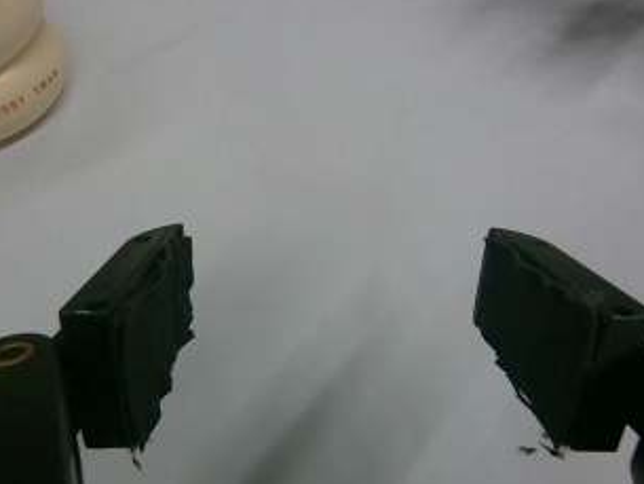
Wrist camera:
Under 22 centimetres from the camera, pixel (60, 261)? Answer in JSON. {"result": true}
Distance from camera: which is greater, pixel (427, 244) or pixel (412, 366)? Answer in JSON. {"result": "pixel (427, 244)"}
depth of pixel (317, 220)
Use centimetres. Answer in JSON. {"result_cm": 20.2}
